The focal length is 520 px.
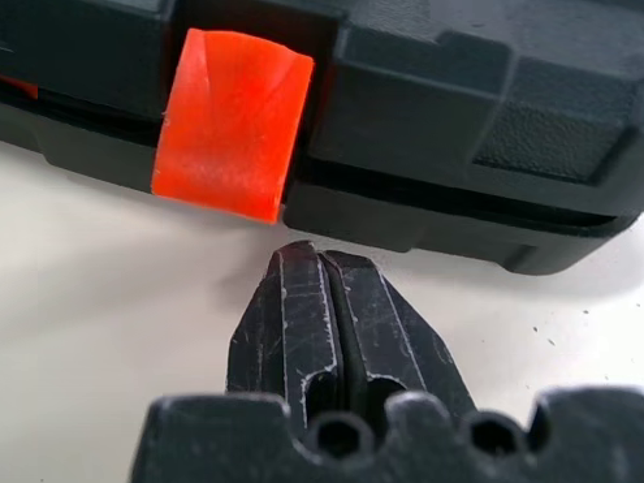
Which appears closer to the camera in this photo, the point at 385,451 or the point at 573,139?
the point at 385,451

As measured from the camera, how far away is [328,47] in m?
0.111

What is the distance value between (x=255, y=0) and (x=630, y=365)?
146mm

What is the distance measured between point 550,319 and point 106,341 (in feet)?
0.424

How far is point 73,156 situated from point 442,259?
0.117 metres

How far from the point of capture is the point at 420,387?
65 millimetres

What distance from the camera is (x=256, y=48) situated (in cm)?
10.5

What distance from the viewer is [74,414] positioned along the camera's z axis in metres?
0.115

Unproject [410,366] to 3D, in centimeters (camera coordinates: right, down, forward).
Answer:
(1.2, 1.6, 6.8)

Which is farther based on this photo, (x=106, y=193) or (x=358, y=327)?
(x=106, y=193)

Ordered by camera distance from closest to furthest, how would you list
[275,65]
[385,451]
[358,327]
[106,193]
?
1. [385,451]
2. [358,327]
3. [275,65]
4. [106,193]

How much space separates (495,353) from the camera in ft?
0.487

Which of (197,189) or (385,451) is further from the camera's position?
(197,189)

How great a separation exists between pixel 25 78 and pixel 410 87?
0.094m

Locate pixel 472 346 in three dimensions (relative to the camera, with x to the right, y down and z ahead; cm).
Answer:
(4.3, 3.0, 14.8)

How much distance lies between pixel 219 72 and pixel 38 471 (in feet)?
0.313

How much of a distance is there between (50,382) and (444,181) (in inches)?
4.30

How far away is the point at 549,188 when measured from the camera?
13.3 cm

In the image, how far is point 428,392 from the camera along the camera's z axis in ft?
0.213

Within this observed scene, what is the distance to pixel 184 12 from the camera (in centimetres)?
10.9

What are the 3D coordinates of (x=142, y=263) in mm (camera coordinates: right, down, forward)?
(-51, 6, 141)

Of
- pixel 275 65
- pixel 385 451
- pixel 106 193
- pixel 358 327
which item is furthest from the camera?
pixel 106 193

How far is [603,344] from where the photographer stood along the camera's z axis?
0.524 ft
